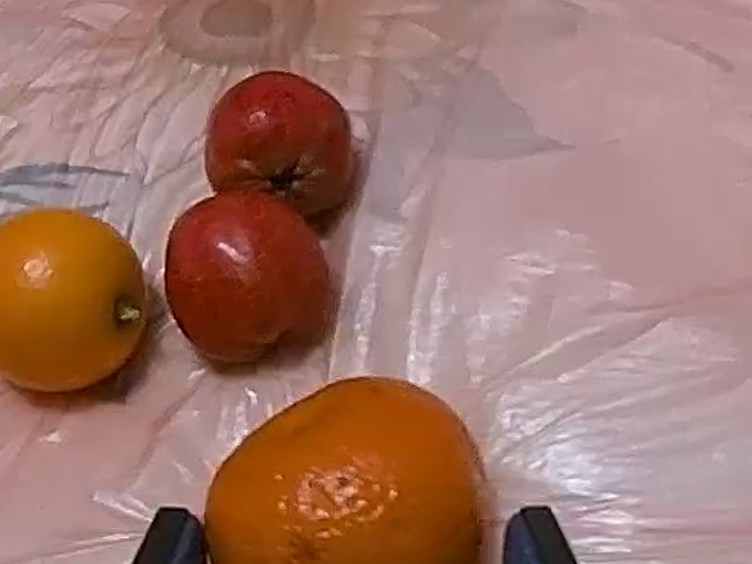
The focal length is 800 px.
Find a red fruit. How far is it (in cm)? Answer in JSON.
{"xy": [244, 273], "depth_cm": 14.7}
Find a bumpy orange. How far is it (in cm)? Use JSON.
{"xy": [344, 517], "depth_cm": 11.0}
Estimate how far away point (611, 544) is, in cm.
12.3
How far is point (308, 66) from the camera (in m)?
0.21
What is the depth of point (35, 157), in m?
0.20
